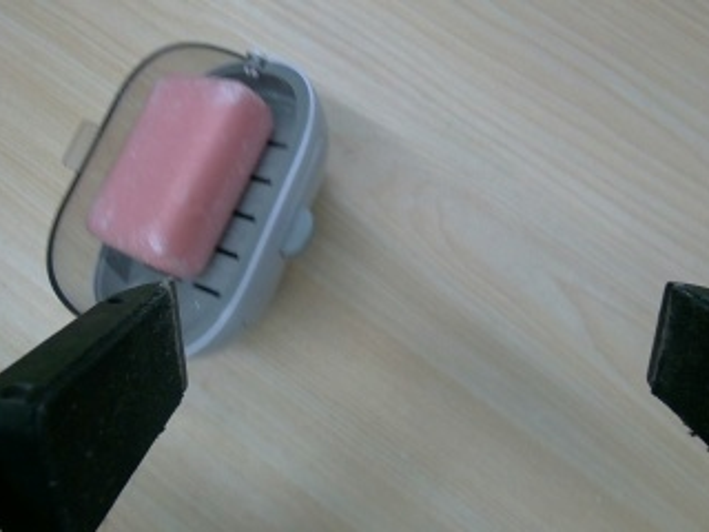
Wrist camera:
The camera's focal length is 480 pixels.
**The pink soap should sit in the middle of the final image. Trimming is not allowed, only adding canvas: which side, right or left?**
left

**After turning this image 90 degrees to the left, is the pink soap in the bottom or top half?**
bottom

